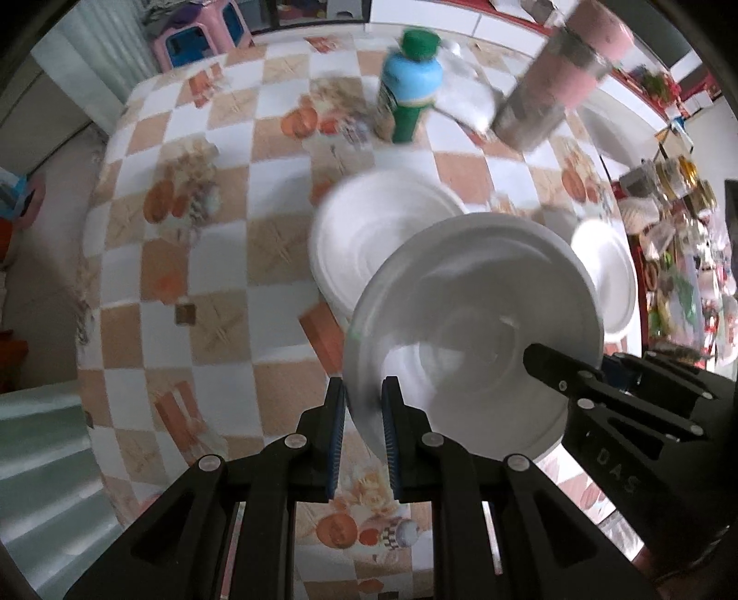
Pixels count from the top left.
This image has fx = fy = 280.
I need the actual distance from point [228, 174] to point [147, 484], not the on-screen one.
approx. 34.4 centimetres
Find out if point [147, 484] is farther than 10 centimetres from the camera
yes
Kindly provide the distance between point [381, 262] and point [180, 300].
approx. 18.7 centimetres
